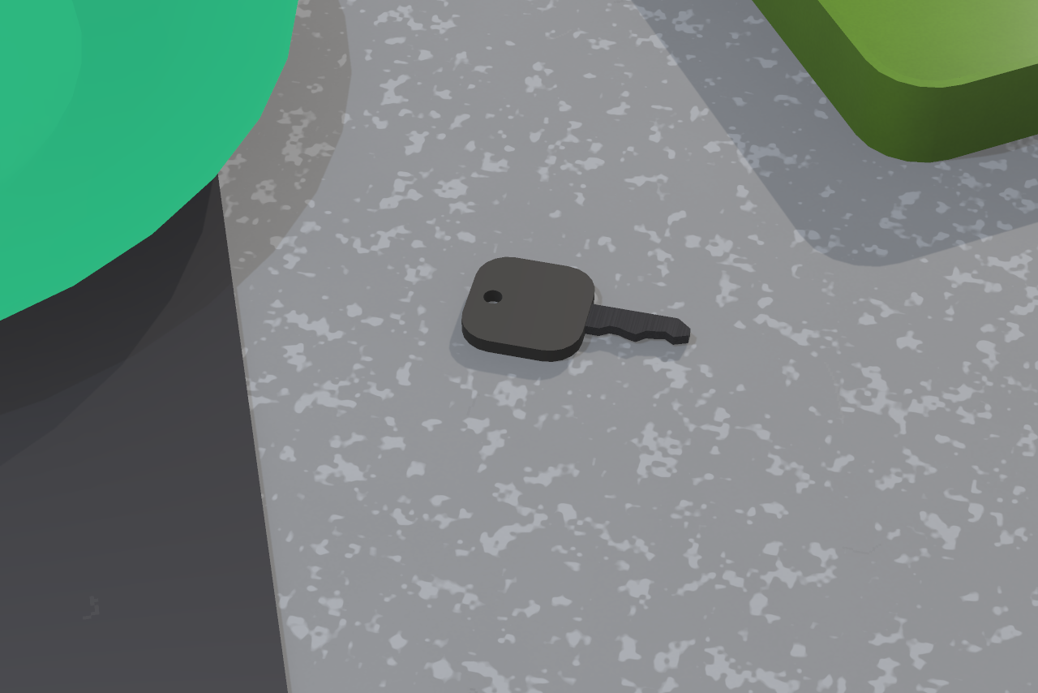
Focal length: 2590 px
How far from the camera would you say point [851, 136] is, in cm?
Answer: Roughly 58.4 cm from the viewpoint.
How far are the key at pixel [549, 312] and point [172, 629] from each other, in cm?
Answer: I'd say 10.9 cm.
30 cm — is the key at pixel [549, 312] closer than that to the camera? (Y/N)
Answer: N
